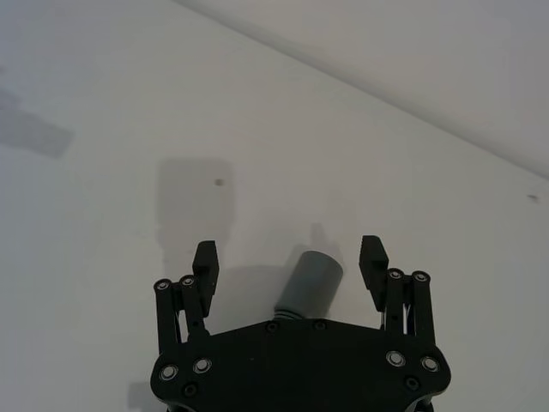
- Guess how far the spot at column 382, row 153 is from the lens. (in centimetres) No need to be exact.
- Somewhere near 24 centimetres.
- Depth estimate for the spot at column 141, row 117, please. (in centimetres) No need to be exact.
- Roughly 21 centimetres.
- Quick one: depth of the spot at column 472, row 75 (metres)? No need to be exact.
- Somewhere near 0.24 metres.
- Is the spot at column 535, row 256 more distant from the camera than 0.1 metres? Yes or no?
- Yes
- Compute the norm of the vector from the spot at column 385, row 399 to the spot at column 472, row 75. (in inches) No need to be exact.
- About 9 inches apart.
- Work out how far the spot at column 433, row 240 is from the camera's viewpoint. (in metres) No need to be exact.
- Maybe 0.21 metres.
